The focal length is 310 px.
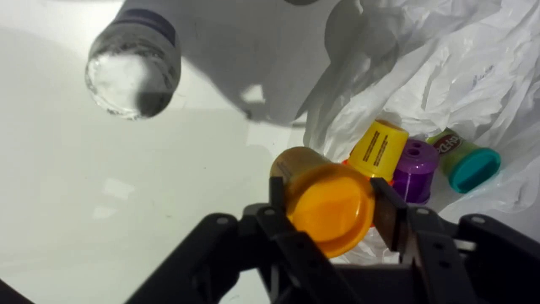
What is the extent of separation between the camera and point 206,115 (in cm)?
25.7

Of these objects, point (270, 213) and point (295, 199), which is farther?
point (295, 199)

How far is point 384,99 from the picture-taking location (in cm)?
27.2

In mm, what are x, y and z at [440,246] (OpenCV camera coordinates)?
(53, 29, 97)

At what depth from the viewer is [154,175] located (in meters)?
0.276

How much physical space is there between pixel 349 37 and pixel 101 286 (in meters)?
0.351

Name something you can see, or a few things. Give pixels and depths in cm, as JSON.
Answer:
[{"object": "purple container", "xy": [416, 173], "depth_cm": 29.6}]

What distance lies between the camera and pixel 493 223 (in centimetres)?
11.7

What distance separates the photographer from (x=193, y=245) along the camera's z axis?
0.336ft

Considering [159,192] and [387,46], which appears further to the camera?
[159,192]

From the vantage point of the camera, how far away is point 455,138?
31.6cm

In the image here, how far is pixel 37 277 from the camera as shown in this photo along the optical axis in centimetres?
30.7

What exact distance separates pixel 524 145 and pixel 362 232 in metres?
0.244

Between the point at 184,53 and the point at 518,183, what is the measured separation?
12.74 inches

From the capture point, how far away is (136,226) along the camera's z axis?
30.0 centimetres

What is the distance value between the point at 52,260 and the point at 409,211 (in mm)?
329

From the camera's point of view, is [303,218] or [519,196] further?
[519,196]

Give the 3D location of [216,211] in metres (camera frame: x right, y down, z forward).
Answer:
(-0.056, 0.059, 0.315)
